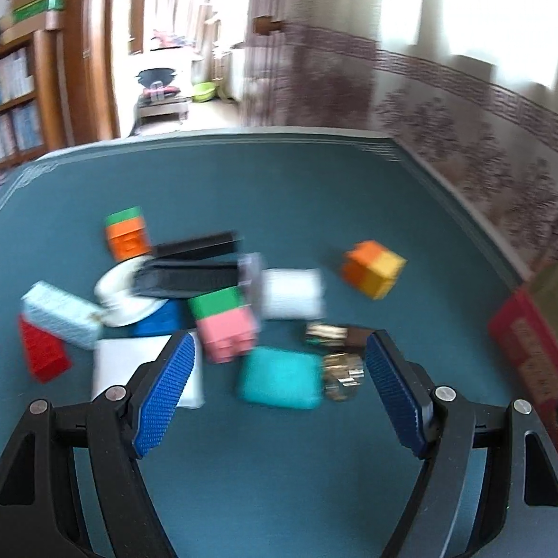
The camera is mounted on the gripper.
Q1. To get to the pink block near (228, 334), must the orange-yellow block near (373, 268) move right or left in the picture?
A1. Left.

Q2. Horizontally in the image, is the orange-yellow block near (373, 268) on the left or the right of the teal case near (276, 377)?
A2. Right.

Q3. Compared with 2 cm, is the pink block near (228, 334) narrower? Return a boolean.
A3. False

